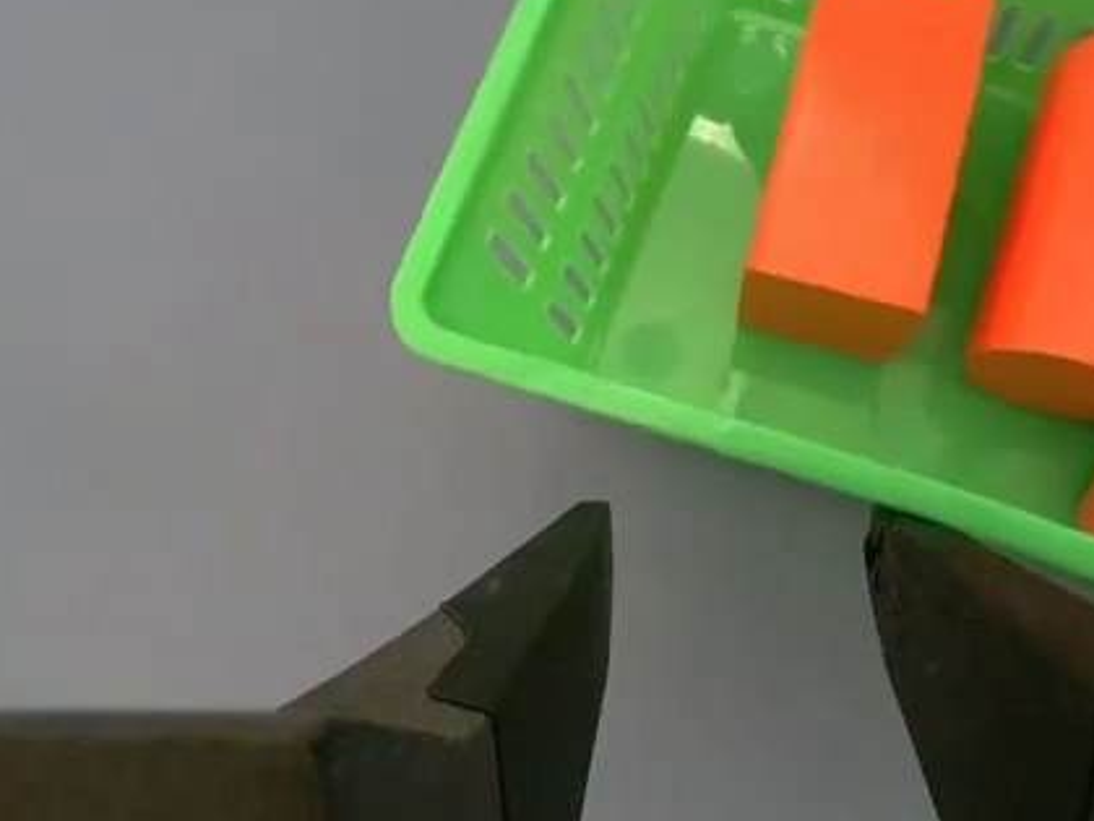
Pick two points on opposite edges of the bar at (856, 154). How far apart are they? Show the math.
True span ≈ 2.9 cm
Endpoints: (781, 137), (956, 178)
Span in pixels = sqrt((956 - 781)^2 + (178 - 137)^2) = 180 px
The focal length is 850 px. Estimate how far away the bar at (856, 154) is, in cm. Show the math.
Depth = focal length * true span / span in pixels = 850 * 2.9 / 180 = 13.7 cm
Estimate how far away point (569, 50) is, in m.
0.123
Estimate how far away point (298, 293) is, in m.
0.187
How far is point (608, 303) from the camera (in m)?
0.162
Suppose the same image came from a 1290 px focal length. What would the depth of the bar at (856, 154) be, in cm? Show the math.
Depth = focal length * true span / span in pixels = 1290 * 2.9 / 180 = 20.8 cm
